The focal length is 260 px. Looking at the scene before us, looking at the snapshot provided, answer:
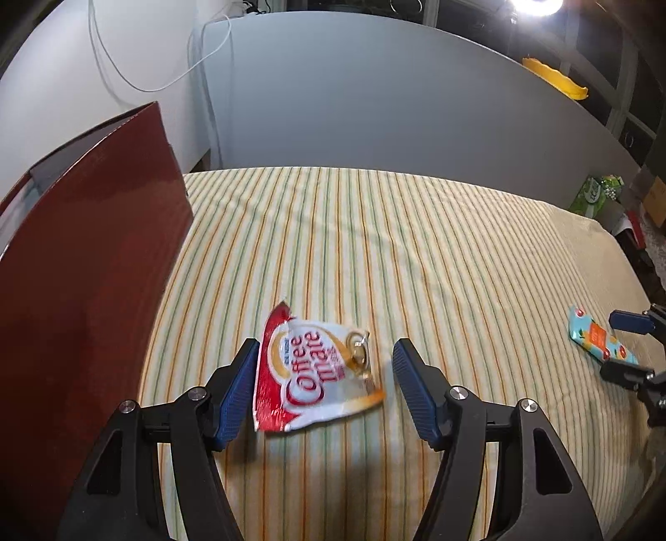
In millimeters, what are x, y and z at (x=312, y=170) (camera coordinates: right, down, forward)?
(-15, -100, 227)

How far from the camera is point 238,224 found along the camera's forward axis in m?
0.181

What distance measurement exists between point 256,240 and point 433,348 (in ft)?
0.432

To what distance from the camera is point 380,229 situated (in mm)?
181

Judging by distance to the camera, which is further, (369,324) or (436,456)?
(369,324)

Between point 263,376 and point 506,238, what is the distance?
21.7cm

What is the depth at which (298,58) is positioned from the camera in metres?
0.369

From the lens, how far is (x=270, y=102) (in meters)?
0.449

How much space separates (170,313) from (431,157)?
615mm

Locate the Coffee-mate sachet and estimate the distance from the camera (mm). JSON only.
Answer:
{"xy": [310, 371], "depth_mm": 105}

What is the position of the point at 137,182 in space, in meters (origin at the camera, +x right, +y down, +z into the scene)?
(-0.106, -0.052, 0.106)

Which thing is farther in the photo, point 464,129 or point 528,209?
point 464,129

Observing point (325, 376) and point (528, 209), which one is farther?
point (528, 209)

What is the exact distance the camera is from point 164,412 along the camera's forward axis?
2.59 inches

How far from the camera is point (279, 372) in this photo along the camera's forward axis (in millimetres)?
104

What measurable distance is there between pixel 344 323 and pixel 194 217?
5.84 inches

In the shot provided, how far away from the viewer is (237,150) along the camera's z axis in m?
0.543

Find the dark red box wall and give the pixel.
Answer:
(83, 271)

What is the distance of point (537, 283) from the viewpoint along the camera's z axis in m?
0.157

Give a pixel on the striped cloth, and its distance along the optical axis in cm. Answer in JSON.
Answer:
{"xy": [375, 250], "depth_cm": 16.8}
